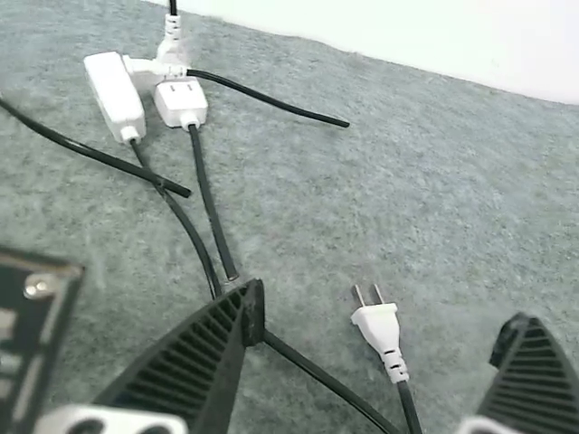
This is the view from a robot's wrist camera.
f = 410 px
Looking through the camera, point (559, 259) is about 27 centimetres away.
The range from the camera to point (226, 31) is 35 centimetres.
The estimated distance from point (442, 212) to point (546, 368) is 19 centimetres.
